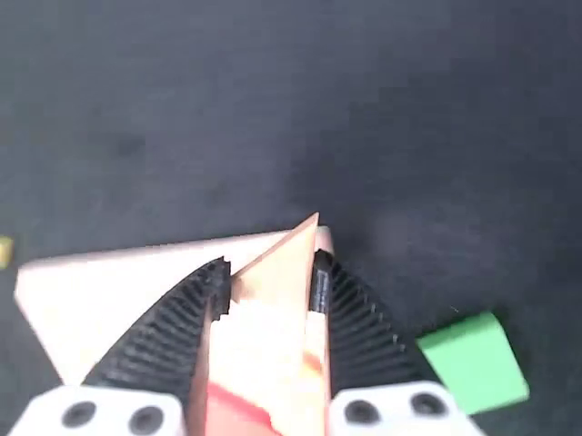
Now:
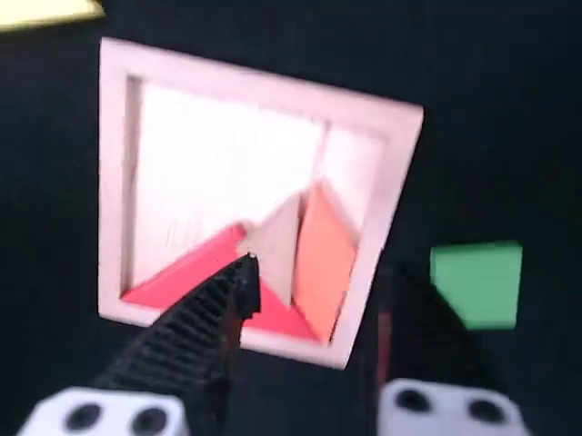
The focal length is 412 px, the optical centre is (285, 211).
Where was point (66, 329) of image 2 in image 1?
out of view
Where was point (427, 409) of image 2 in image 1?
on the gripper
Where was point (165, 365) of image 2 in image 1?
on the gripper
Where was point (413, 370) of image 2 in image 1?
on the gripper
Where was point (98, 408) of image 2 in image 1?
on the gripper
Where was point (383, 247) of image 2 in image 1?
hidden
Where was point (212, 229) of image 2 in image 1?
hidden
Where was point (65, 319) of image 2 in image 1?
out of view
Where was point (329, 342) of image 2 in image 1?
out of view
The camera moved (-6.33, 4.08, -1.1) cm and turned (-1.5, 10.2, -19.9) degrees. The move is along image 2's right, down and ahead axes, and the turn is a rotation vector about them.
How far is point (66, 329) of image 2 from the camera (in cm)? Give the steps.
In image 1: out of view, so can't triangulate
Estimated depth ≈ 21.0 cm
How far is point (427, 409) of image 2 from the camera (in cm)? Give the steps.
In image 1: it moves with the camera, so can't triangulate
Estimated depth ≈ 7.5 cm
